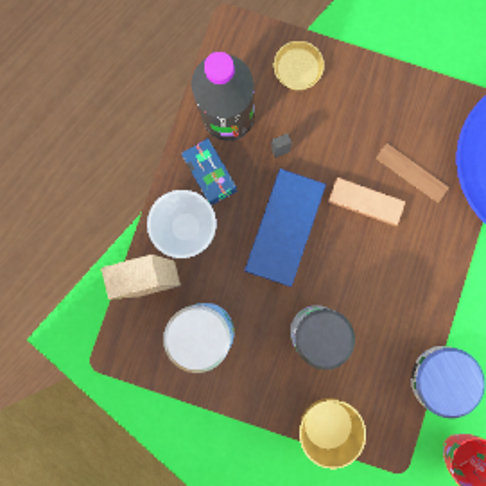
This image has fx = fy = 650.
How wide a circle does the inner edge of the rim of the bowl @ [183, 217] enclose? 0.077 meters
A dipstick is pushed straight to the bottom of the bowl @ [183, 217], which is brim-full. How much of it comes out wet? 0.039 meters
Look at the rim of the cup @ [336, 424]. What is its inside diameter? 0.074 meters
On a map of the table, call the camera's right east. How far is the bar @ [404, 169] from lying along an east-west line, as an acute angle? 36°
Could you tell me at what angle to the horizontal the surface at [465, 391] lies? 0°
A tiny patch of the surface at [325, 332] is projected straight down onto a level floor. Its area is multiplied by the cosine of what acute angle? 0°
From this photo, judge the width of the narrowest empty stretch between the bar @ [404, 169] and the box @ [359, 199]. 0.027 meters
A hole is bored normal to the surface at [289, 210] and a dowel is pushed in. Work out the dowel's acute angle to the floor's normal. 0°
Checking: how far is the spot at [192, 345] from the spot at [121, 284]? 0.116 meters
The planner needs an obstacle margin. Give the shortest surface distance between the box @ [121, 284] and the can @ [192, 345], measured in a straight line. 0.030 meters
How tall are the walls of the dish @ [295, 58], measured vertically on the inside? 0.014 meters
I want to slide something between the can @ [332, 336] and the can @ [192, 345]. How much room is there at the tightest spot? 0.071 meters
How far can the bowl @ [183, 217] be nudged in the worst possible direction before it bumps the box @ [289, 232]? 0.051 meters
